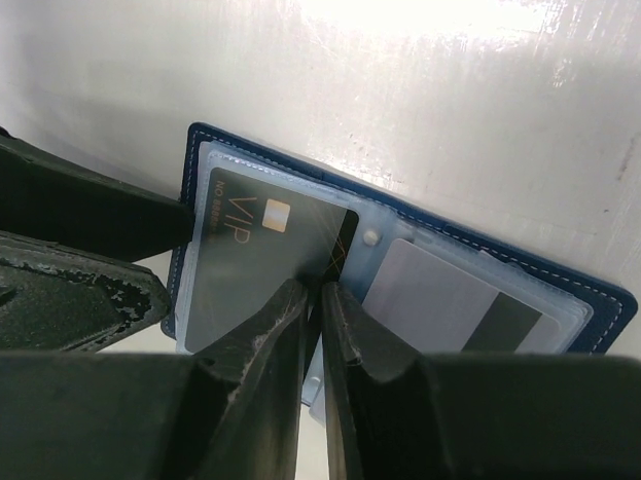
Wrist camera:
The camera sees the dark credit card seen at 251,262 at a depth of 6.1 inches.
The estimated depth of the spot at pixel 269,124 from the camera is 5.6 inches.
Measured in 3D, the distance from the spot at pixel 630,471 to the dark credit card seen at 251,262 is 5.4 inches.
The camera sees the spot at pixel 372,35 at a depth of 4.7 inches.
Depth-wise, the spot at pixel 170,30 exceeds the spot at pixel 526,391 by 4.5 inches.
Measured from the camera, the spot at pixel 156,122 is 6.3 inches away.
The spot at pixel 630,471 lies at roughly 1.1 inches from the camera.
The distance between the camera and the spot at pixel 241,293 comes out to 6.4 inches.
